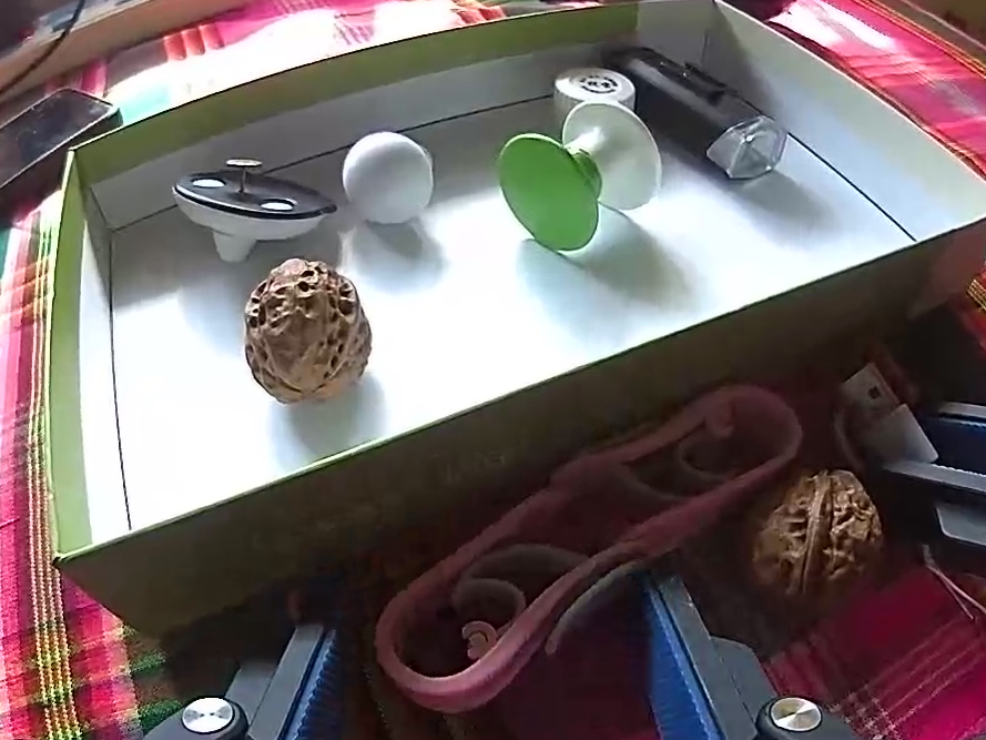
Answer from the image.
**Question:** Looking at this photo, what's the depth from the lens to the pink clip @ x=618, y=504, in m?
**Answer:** 0.128

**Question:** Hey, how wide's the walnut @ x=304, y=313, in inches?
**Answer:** 1.1

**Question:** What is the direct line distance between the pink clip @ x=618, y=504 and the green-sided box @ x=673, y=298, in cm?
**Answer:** 6.8

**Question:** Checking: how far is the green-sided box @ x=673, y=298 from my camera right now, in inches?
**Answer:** 6.8

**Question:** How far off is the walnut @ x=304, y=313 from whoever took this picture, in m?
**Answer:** 0.133

